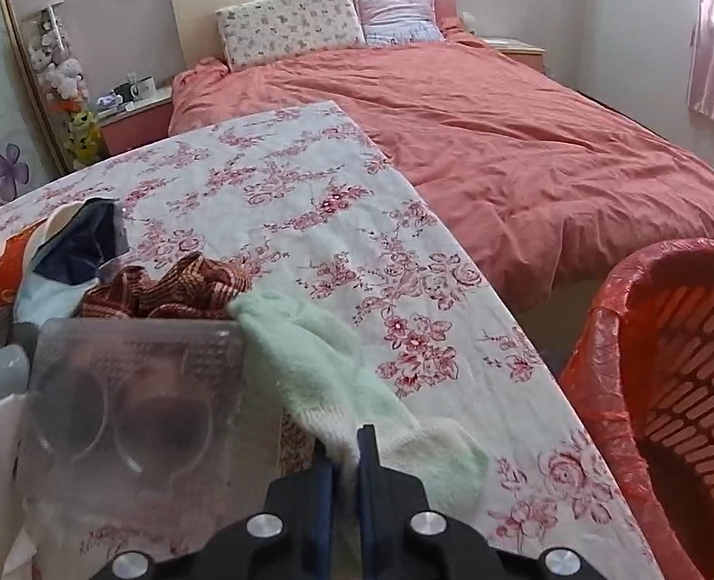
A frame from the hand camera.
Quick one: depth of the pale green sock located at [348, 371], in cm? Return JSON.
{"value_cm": 12.6}
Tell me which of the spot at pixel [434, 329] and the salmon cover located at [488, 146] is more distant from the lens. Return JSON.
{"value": "salmon cover located at [488, 146]"}
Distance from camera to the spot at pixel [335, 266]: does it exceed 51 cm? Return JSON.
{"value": false}
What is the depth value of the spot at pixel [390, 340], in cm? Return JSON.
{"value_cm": 18.1}
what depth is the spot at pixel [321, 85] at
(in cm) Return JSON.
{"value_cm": 142.1}
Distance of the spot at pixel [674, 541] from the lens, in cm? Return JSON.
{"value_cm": 10.7}
